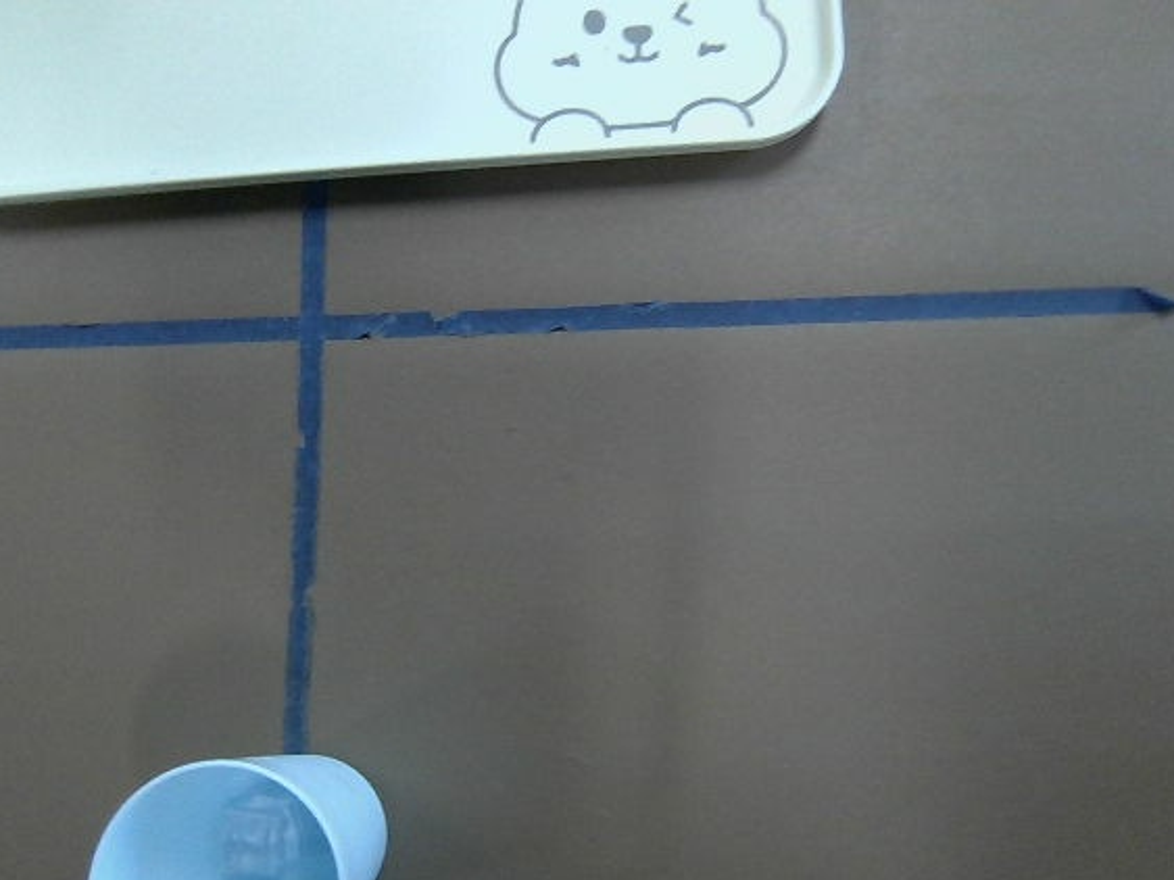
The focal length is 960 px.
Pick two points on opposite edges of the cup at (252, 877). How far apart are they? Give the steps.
True span ≈ 8.8 cm
Edges: (90, 877), (376, 877)
Span in the image = 376 − 90 = 286 px
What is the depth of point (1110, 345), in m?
0.349
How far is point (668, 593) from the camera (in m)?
0.355
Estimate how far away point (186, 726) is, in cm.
36.7
